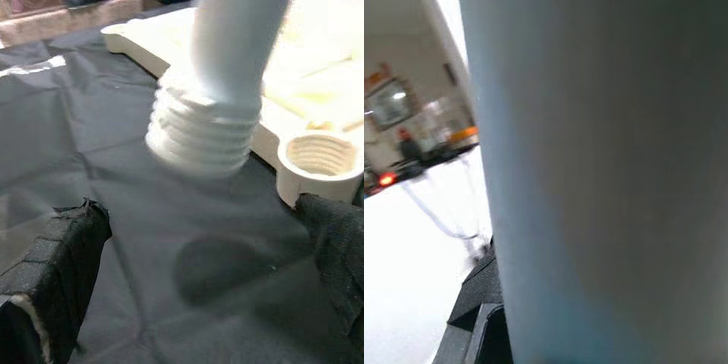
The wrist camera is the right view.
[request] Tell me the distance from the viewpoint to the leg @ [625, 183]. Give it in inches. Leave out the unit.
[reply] 1.6
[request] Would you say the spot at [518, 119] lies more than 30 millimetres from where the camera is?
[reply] yes
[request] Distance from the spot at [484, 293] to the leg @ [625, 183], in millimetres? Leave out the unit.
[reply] 48
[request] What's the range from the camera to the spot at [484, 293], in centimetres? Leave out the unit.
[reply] 7.2
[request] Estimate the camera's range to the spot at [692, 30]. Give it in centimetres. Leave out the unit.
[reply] 3.2
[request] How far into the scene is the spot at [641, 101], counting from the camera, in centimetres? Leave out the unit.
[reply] 3.6
